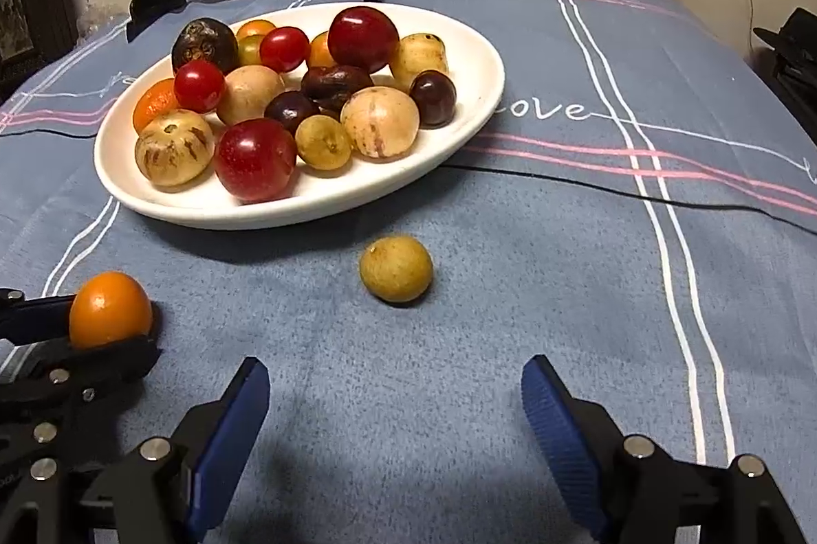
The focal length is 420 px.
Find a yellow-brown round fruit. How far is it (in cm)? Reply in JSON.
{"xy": [396, 268], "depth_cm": 15.2}
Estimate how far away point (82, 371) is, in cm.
10.9
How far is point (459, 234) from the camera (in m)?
0.181
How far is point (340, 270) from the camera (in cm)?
17.4
